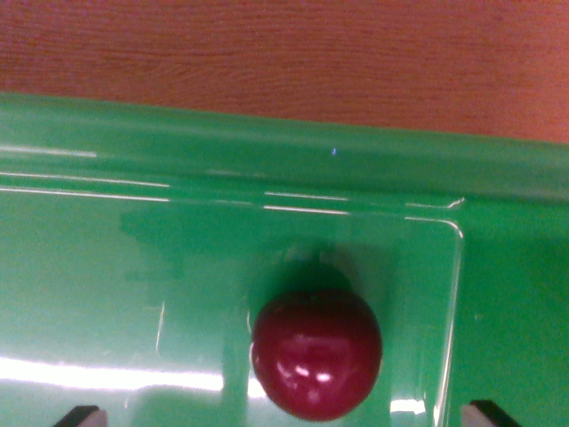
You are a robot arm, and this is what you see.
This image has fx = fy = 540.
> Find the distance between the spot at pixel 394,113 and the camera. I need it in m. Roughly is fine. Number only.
0.24
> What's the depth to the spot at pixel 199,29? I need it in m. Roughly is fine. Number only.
0.22
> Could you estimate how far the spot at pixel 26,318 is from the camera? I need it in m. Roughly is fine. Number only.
0.23
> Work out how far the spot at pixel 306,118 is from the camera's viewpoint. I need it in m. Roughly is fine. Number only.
0.23
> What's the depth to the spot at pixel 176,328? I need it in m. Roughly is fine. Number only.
0.24
